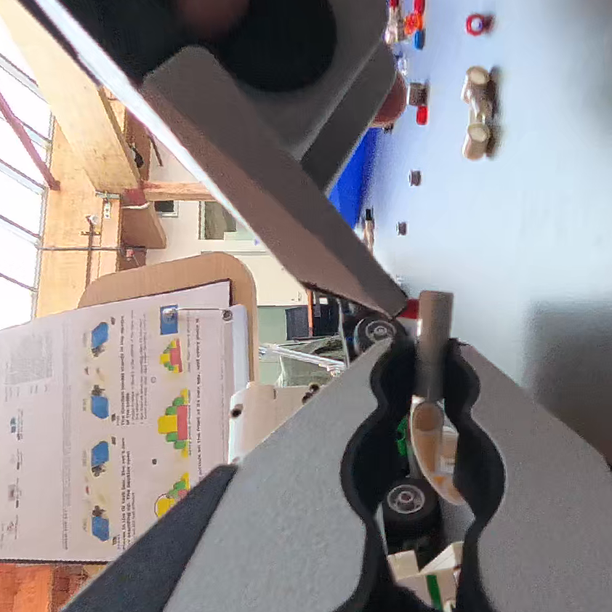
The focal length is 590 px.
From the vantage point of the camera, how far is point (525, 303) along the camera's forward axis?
0.151 meters

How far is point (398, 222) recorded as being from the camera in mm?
347

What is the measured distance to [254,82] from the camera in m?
0.140

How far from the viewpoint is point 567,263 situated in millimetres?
125
